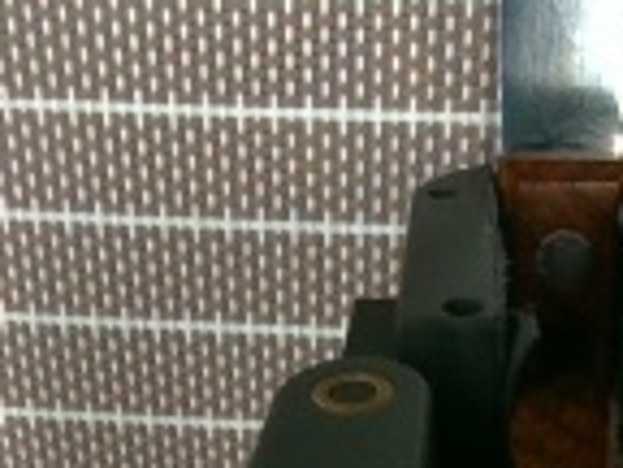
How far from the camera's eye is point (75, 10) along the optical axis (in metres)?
0.109

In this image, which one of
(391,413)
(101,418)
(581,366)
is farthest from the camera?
(101,418)

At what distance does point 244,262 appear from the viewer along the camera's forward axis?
114 mm

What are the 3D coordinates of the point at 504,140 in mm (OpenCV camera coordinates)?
(20, -10, 98)

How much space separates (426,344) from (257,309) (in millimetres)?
43

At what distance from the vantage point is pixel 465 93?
10.3 cm

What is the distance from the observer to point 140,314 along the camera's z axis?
0.119 metres

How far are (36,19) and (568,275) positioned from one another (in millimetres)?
64

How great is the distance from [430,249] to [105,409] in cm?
5.8

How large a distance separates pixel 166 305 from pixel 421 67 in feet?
0.139

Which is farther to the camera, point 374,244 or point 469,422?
point 374,244

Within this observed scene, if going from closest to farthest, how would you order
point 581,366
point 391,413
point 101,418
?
point 391,413 → point 581,366 → point 101,418

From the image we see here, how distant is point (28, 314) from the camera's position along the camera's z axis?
0.123 meters

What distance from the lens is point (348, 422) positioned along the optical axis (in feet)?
0.222

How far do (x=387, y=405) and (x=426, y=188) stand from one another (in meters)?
0.037

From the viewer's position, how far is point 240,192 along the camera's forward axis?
4.38 inches

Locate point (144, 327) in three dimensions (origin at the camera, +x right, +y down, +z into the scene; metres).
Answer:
(-0.019, 0.011, 0.120)

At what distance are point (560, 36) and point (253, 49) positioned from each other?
0.109 ft

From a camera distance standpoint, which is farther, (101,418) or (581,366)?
(101,418)

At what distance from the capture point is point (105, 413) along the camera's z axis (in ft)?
0.410

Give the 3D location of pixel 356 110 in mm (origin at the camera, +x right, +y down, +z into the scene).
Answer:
(5, -13, 105)

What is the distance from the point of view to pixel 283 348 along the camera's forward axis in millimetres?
117
